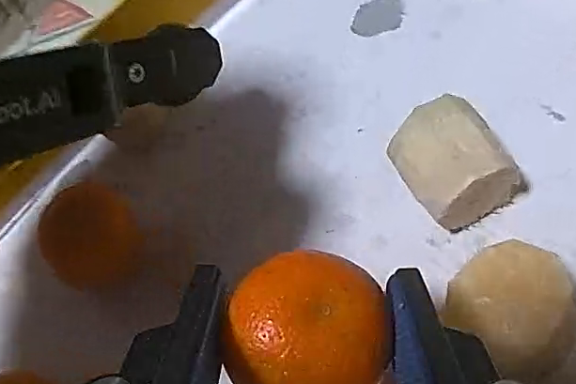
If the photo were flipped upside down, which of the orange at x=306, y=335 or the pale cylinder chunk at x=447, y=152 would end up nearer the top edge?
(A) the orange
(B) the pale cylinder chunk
A

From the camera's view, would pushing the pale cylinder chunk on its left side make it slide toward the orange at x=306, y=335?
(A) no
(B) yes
A

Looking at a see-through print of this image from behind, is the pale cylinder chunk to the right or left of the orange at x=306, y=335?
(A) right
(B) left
B

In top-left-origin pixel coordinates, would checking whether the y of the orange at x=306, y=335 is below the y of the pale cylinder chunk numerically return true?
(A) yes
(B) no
B

